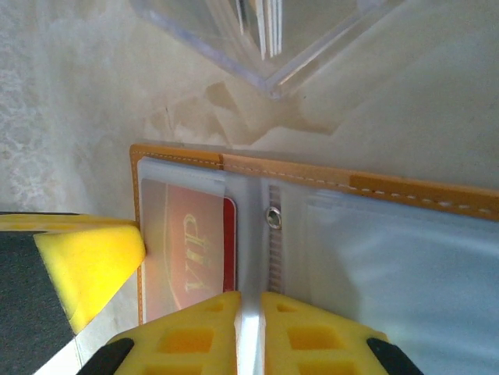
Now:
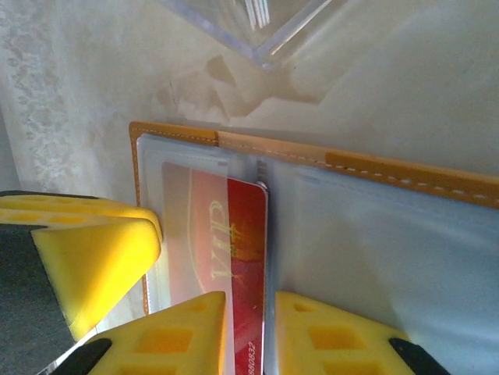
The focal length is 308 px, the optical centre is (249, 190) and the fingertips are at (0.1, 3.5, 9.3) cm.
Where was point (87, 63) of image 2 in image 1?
[73, 85]
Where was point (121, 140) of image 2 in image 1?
[110, 163]
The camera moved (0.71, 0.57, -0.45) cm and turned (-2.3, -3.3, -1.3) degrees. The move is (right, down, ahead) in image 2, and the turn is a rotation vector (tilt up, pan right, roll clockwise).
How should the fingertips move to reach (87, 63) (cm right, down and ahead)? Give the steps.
Match in image 1: (73, 85)
Lens distortion: small
Corrected for the turn = (73, 85) rotated by (2.3, 3.3, 1.3) degrees = (96, 71)
Parallax in x = 96 - 87 = 9 px, too small to triangulate
Depth: about 17.6 cm
Right of the camera: about -9.4 cm
Down from the camera: about -7.4 cm
From the fingertips = (right, down, depth) - fingertips = (-9.4, -7.4, 17.6) - (0.1, 3.5, 9.3) = (-9.5, -10.9, 8.3) cm
Between the fingers? no
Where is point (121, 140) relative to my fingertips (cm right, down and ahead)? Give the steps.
Match in image 1: (110, 163)
Lens distortion: small
Corrected for the turn = (110, 163) rotated by (2.3, 3.3, 1.3) degrees = (131, 148)
Parallax in x = 131 - 121 = 10 px
Pixels from centre = 131 - 249 = -118 px
Depth = (focal length * move right - pixels from centre * move ahead) / parallax = (308 * 0.71 - (-118) * (-0.45)) / 10 = (218.68 - 53.1) / 10 = 165.58 / 10 = 16.6 cm
Right of the camera = (x - centre x) * depth / focal length = (121 - 249) * 16.6 / 308 = -6.9 cm
Down from the camera = (y - centre y) * depth / focal length = (140 - 190) * 16.6 / 308 = -2.7 cm
From the fingertips = (right, down, depth) - fingertips = (-6.9, -2.7, 16.6) - (0.1, 3.5, 9.3) = (-7.0, -6.2, 7.3) cm
Between the fingers? no
